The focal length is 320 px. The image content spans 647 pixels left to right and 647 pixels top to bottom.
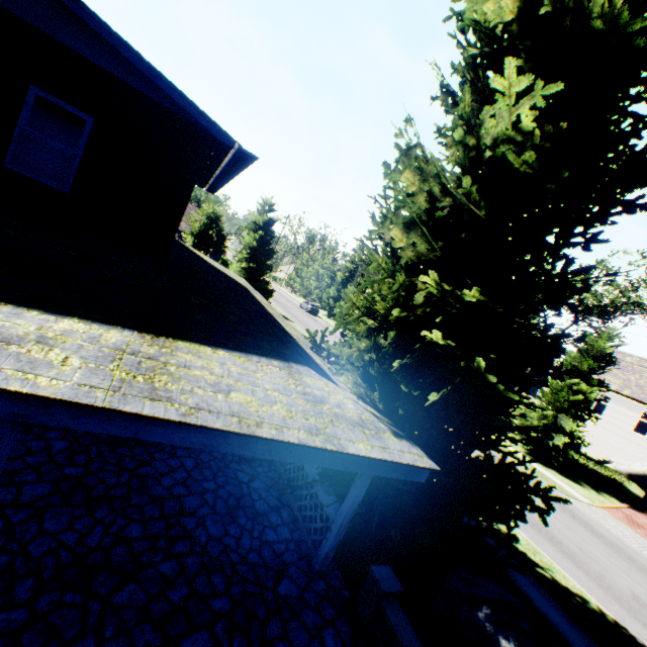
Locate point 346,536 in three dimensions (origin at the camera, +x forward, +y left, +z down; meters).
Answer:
(7.55, -0.53, 4.97)

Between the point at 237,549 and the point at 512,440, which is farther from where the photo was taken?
the point at 512,440

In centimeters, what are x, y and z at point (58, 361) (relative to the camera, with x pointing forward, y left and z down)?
(344, 282, 40)

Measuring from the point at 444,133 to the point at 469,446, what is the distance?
7647mm

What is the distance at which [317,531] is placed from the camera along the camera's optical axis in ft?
21.7

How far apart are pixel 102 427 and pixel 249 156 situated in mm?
6124

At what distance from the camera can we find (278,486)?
8.06 metres

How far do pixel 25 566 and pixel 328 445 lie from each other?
427 centimetres

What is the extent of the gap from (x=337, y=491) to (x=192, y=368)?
205 inches

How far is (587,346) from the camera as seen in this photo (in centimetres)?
2277

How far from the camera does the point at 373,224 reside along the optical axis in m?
6.48

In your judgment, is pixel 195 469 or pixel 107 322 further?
pixel 195 469

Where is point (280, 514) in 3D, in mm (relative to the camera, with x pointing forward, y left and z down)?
(7207, 957, 4245)

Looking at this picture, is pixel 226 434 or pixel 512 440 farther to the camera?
pixel 512 440

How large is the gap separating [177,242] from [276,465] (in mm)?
11020

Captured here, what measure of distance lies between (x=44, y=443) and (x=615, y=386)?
129 ft

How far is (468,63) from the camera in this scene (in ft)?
20.9

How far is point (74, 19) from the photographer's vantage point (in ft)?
19.7

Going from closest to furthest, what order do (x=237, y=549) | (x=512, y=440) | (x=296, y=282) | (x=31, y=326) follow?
1. (x=31, y=326)
2. (x=237, y=549)
3. (x=512, y=440)
4. (x=296, y=282)

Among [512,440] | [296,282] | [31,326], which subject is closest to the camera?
[31,326]

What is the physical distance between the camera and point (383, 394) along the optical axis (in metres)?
7.26

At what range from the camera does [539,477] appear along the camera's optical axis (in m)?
19.2

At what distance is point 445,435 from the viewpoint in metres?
8.67
